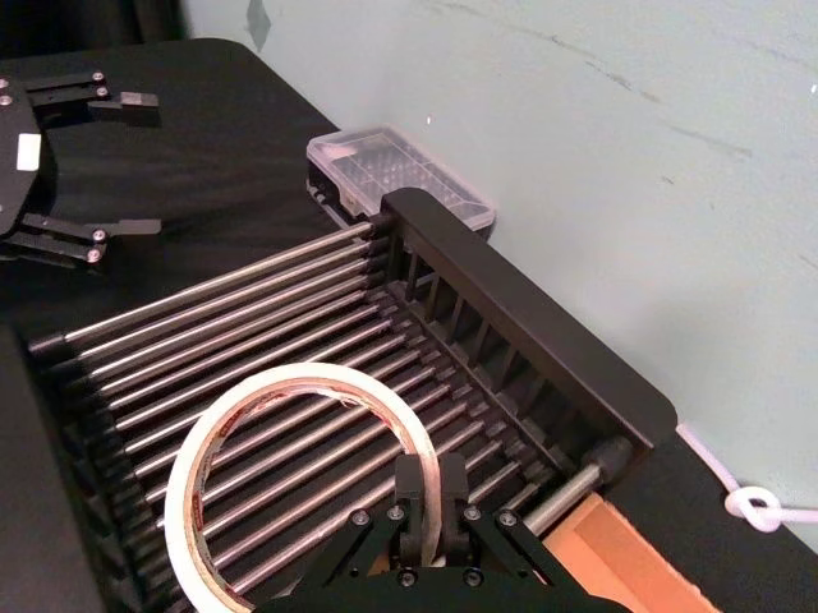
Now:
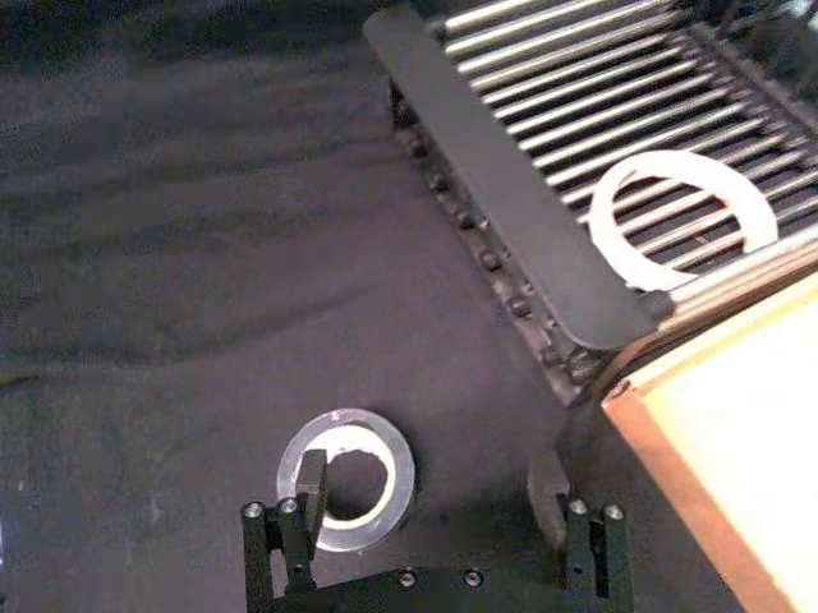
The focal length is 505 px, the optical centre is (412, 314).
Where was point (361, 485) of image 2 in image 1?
out of view
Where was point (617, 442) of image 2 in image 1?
out of view
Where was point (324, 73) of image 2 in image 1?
out of view
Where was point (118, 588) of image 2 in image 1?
out of view
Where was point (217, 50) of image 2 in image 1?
out of view
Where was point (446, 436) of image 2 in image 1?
out of view
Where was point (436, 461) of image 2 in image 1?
out of view
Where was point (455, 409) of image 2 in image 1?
out of view
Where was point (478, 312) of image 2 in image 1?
out of view
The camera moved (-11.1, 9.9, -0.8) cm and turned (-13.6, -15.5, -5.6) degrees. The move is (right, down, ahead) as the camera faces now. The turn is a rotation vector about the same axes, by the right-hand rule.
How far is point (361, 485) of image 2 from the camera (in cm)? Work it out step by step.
Same point in image 1: out of view, so can't triangulate
Estimated depth ≈ 23.5 cm
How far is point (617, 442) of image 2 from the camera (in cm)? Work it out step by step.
Same point in image 1: out of view, so can't triangulate
Estimated depth ≈ 23.7 cm
